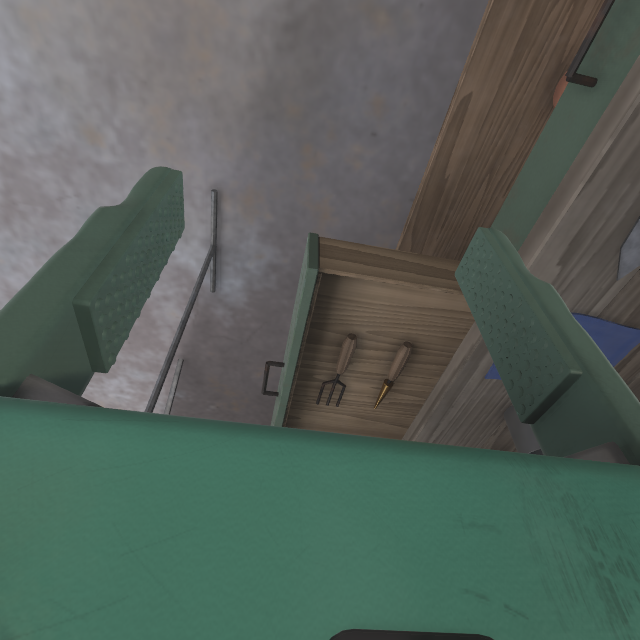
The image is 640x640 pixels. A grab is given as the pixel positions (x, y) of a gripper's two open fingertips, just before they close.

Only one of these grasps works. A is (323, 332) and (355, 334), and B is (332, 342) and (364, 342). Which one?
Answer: B

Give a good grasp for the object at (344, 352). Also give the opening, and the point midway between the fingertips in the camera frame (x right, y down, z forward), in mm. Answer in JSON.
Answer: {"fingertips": [[334, 350], [355, 352]], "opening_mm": 45, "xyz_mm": [54, 69, 837]}

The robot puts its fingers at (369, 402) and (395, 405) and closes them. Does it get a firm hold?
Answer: No

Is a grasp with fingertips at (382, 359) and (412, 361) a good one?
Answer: Yes

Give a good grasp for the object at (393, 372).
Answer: [[379, 377], [399, 381]]

